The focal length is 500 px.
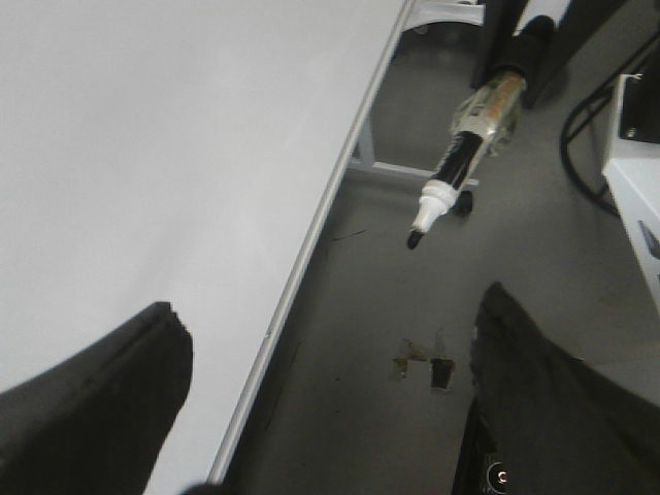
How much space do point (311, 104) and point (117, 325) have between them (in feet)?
1.052

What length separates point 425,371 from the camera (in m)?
1.144

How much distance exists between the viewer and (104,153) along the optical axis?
401 mm

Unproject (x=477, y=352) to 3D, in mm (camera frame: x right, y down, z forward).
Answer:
(30, 26, 103)

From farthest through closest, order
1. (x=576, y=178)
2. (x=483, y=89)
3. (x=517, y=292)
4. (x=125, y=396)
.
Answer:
(x=576, y=178)
(x=517, y=292)
(x=483, y=89)
(x=125, y=396)

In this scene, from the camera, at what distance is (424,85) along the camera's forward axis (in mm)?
1571

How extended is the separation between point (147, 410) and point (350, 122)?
0.571 m

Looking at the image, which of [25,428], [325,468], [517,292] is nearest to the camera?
[25,428]

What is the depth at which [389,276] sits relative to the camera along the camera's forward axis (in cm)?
126.9

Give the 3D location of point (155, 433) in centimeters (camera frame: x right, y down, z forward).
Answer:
(-3.4, 4.1, 9.9)

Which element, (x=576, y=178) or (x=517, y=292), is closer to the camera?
(x=517, y=292)

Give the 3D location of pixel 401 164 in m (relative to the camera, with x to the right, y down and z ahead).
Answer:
(0.201, -0.171, 1.433)

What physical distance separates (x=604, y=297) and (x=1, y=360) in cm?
120.2

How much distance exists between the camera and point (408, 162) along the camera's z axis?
143.4 centimetres

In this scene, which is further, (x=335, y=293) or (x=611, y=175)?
(x=335, y=293)

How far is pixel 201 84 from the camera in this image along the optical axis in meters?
0.471

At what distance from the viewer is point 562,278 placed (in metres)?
1.214

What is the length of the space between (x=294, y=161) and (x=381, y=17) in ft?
0.906

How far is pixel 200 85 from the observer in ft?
1.546

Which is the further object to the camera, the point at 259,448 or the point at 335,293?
the point at 335,293

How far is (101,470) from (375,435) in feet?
3.610

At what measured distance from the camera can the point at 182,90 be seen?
1.496ft

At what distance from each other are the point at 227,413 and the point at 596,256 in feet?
3.498
